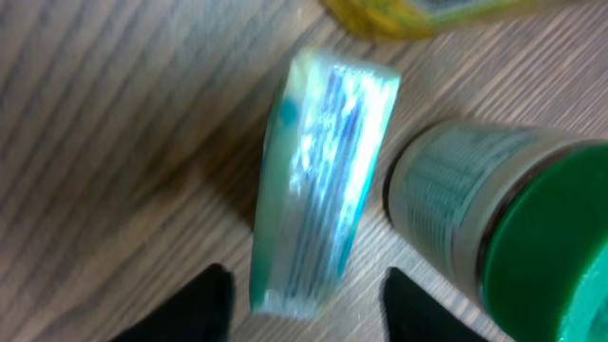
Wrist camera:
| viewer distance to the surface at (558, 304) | 6.7 cm. |
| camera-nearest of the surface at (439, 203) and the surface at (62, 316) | The surface at (439, 203). |
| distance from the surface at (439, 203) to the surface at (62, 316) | 15.8 cm. |
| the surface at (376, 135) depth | 7.5 cm. |
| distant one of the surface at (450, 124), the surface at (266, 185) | The surface at (450, 124). |
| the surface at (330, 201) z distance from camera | 7.7 cm. |
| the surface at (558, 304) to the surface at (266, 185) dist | 7.1 cm. |
